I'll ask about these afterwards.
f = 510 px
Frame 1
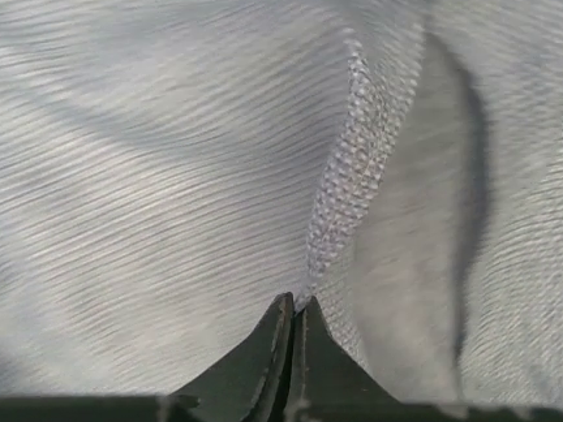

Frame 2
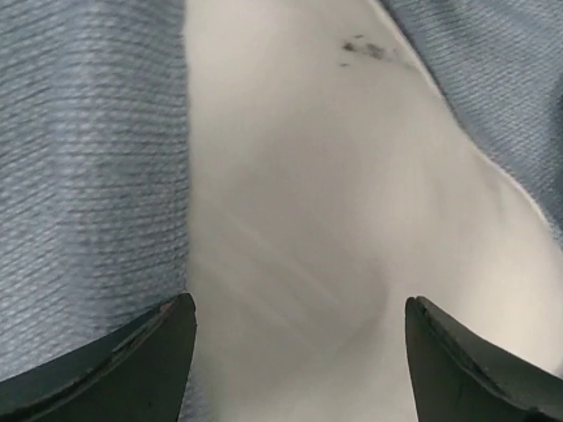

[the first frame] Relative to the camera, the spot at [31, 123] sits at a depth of 0.183 m.
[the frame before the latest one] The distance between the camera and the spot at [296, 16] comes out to 0.163 m.
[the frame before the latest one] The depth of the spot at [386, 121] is 0.166 m.
